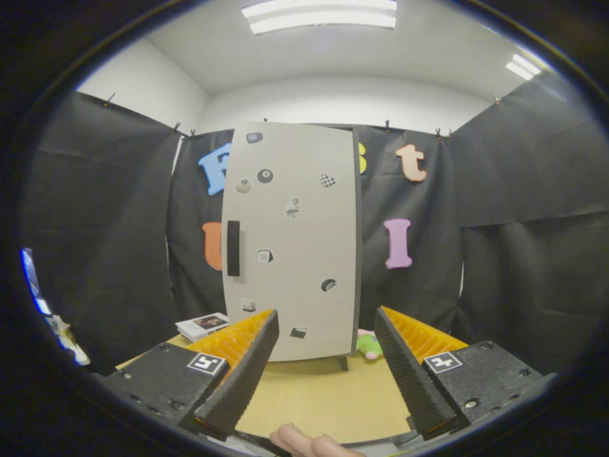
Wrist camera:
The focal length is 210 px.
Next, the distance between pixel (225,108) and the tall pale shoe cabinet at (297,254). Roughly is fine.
215 cm
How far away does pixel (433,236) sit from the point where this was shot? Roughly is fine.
106 cm
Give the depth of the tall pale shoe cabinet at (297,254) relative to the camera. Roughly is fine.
53 cm
